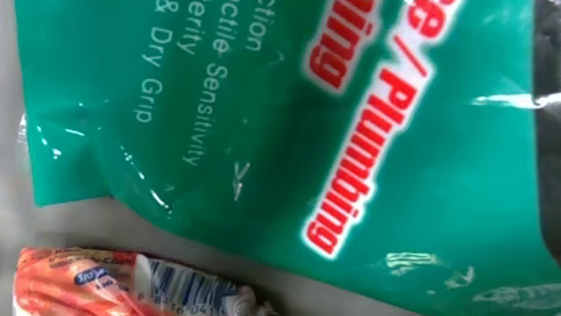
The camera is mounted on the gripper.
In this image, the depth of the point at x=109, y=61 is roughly 65 millimetres.
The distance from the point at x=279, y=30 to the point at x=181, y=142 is 23 millimetres.
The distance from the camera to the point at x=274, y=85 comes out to 65 millimetres.
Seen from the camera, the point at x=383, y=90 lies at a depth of 64 millimetres.
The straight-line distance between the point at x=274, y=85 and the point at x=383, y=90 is 15 millimetres.
